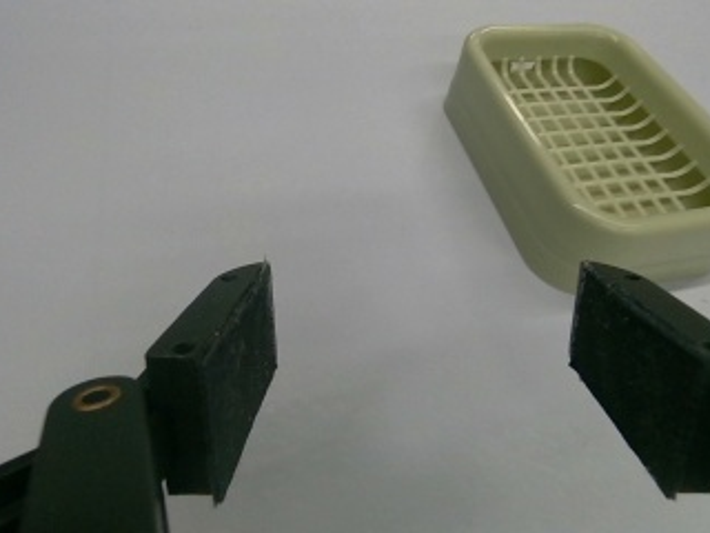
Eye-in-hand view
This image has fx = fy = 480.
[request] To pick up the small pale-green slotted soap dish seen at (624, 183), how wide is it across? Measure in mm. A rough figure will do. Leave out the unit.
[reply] 129
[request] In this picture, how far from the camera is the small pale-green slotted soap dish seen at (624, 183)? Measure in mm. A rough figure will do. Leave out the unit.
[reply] 181
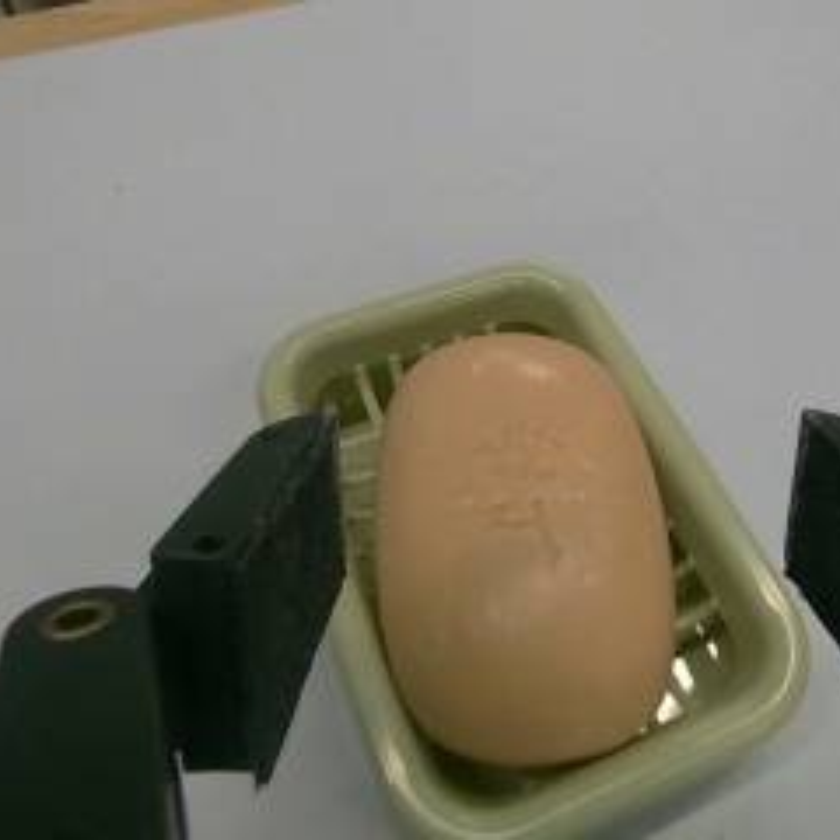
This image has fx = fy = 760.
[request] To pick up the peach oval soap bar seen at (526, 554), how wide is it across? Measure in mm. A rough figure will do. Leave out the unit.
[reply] 53
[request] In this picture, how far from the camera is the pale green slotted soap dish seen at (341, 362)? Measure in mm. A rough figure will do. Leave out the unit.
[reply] 180
